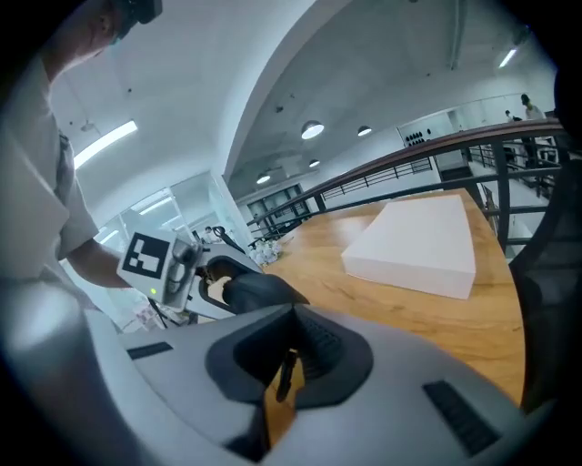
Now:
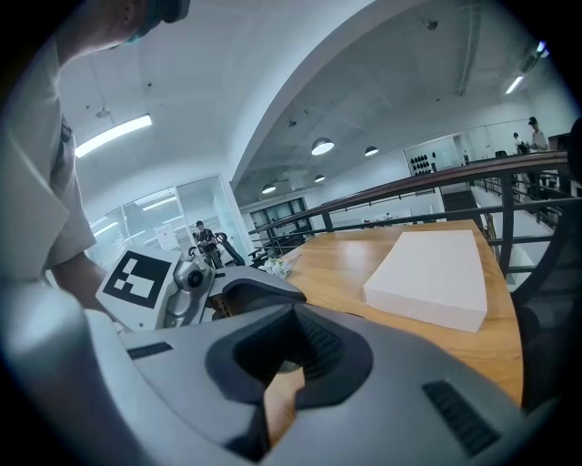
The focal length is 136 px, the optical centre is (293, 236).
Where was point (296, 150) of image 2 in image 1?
[286, 136]
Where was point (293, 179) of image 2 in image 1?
[287, 166]
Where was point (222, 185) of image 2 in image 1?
[215, 179]
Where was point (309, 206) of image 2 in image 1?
[304, 190]
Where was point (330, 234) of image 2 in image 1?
[324, 214]
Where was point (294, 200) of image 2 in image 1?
[290, 187]
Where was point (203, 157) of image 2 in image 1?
[192, 154]
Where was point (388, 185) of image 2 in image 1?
[379, 159]
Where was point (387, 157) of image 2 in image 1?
[381, 135]
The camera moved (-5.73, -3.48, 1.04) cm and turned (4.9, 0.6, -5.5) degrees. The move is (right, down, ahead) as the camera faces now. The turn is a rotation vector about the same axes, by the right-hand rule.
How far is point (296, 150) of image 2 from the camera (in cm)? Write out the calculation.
Same point in image 1: (286, 136)
Lens distortion: too large to triangulate
Depth by eye ≈ 435.4 cm
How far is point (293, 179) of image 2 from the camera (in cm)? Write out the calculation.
Same point in image 1: (287, 166)
Lens distortion: small
With the camera's turn undone = (287, 166) rotated by (-4.9, -0.6, 5.5) degrees = (292, 180)
Shift in x = 292 - 293 = -1 px, too small to triangulate
Depth by eye ≈ 560.1 cm
